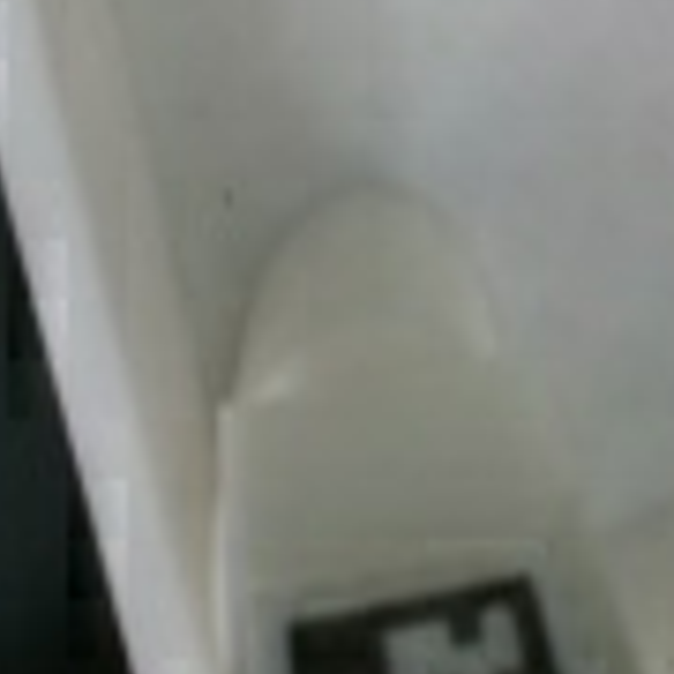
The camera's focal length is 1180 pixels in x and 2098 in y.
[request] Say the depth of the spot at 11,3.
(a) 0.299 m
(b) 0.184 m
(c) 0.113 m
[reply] (c) 0.113 m
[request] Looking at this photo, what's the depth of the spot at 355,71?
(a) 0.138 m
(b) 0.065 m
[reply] (a) 0.138 m
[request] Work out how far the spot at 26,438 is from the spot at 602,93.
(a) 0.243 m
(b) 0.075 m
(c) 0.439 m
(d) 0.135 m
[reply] (b) 0.075 m
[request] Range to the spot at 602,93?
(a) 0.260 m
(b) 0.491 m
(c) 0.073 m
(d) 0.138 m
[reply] (d) 0.138 m
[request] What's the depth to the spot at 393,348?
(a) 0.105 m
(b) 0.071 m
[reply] (a) 0.105 m
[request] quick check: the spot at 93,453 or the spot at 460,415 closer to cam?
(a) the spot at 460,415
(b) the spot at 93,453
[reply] (a) the spot at 460,415
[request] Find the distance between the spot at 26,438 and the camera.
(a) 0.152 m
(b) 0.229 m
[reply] (a) 0.152 m
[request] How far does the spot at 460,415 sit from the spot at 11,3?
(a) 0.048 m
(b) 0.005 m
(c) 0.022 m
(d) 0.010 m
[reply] (a) 0.048 m
